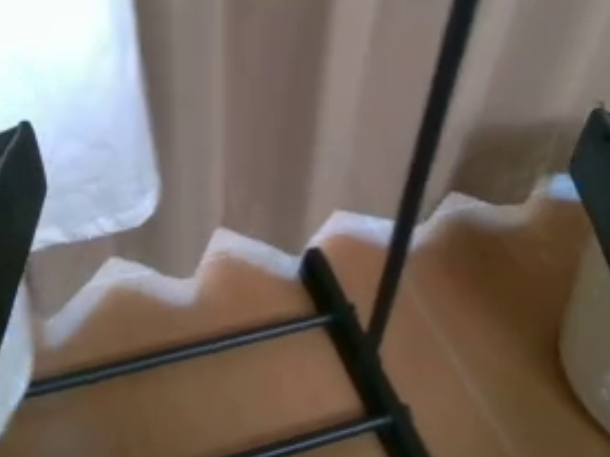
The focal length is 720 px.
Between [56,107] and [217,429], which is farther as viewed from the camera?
[217,429]

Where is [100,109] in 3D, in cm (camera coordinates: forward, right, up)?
(63.0, -18.3, 10.7)

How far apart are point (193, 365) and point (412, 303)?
35.1cm

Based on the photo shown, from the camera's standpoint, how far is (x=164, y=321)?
106.5 cm

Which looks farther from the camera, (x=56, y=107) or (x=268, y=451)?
(x=268, y=451)

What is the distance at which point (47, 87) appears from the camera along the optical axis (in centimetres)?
58.1

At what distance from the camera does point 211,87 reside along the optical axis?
3.020 ft

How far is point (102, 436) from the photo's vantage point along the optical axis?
916 mm

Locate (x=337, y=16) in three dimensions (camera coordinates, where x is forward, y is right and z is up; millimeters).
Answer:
(862, 38, 258)

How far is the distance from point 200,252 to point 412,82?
1.311 feet

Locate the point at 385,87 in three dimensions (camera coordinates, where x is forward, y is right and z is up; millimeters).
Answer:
(1029, 114, 204)

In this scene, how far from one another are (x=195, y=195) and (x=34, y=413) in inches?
13.95

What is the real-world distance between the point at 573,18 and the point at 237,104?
488mm

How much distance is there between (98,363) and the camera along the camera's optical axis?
99.6 centimetres

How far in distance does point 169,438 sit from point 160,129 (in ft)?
1.287

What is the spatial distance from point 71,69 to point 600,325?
69.5 centimetres

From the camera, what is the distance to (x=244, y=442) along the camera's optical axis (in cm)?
93.6

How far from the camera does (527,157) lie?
119.3 centimetres

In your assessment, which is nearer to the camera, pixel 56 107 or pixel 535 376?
pixel 56 107

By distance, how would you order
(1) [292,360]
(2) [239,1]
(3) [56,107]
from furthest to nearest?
(1) [292,360], (2) [239,1], (3) [56,107]

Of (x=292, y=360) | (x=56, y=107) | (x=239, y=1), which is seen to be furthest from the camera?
(x=292, y=360)

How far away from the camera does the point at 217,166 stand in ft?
3.423

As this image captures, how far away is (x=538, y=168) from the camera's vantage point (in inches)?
48.01
